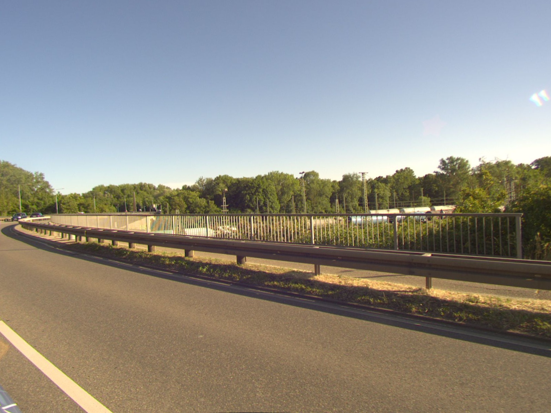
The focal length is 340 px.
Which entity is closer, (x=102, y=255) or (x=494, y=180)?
(x=102, y=255)

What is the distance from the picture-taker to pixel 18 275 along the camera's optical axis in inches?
303

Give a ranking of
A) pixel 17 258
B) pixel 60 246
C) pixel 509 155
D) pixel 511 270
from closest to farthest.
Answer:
pixel 511 270, pixel 17 258, pixel 509 155, pixel 60 246

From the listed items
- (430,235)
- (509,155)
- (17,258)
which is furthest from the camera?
(509,155)

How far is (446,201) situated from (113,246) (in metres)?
11.7

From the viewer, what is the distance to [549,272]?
14.4ft

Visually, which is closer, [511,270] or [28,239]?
[511,270]

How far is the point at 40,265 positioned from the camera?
30.1 ft

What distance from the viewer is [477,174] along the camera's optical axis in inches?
487

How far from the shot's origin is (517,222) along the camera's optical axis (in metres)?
7.68

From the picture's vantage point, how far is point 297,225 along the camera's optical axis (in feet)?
36.1

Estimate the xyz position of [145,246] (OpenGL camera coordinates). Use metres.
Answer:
(-4.66, -1.39, -12.07)

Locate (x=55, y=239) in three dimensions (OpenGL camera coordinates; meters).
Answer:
(-10.99, -1.58, -16.52)

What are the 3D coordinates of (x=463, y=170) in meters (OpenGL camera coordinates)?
(6.26, 1.17, -11.95)

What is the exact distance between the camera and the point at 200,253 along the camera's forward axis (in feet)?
32.8

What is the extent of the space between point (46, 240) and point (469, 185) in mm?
18418

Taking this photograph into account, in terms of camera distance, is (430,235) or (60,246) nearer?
(430,235)

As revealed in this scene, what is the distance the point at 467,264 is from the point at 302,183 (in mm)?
34902

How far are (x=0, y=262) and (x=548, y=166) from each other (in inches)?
578

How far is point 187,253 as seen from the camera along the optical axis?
29.5ft

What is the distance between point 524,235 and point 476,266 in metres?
3.47

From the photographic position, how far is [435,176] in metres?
13.2

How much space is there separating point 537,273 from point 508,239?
12.4ft
